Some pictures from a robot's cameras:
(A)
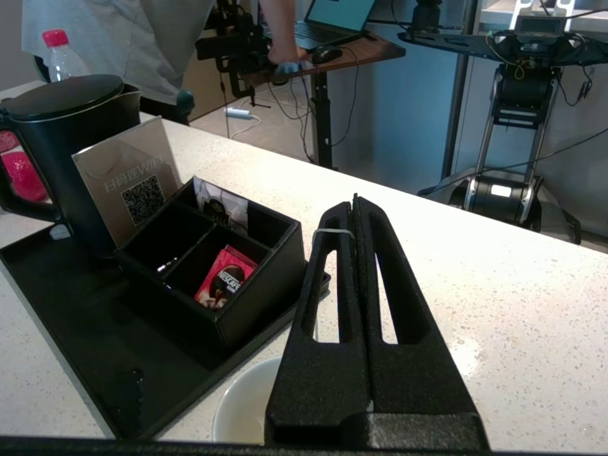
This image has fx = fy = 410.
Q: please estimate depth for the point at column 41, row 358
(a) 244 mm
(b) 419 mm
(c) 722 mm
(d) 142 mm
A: b
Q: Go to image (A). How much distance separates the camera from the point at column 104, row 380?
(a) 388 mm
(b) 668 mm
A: a
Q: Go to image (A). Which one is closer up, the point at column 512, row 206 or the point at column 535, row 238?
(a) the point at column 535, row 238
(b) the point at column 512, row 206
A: a
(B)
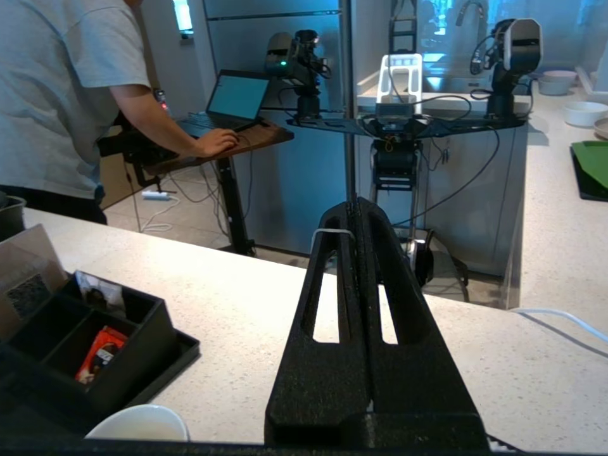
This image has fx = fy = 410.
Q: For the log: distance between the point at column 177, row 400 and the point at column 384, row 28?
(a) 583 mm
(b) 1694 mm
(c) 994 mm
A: b
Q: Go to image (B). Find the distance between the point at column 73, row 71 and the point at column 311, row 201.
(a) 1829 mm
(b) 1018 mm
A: b
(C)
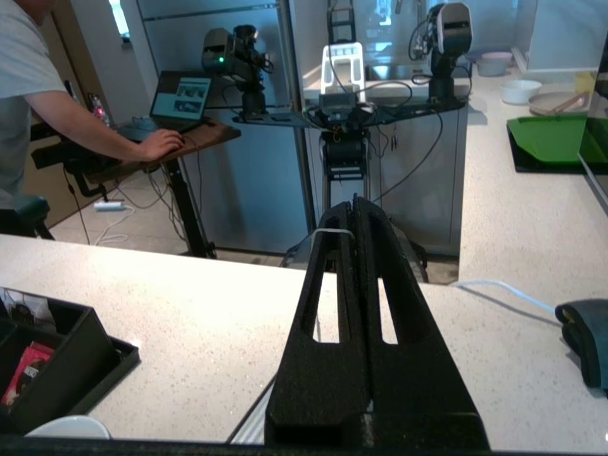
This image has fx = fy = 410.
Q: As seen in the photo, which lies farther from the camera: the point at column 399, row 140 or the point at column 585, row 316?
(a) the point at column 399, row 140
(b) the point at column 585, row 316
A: a
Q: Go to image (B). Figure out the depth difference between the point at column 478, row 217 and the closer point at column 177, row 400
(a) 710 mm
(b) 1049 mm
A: b
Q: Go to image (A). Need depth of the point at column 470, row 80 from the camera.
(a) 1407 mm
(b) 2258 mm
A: a
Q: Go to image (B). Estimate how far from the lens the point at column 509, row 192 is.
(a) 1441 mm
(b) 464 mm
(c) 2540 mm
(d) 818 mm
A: a
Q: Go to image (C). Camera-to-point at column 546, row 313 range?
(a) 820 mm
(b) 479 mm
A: b
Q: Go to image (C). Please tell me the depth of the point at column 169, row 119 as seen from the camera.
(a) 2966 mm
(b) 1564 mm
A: b
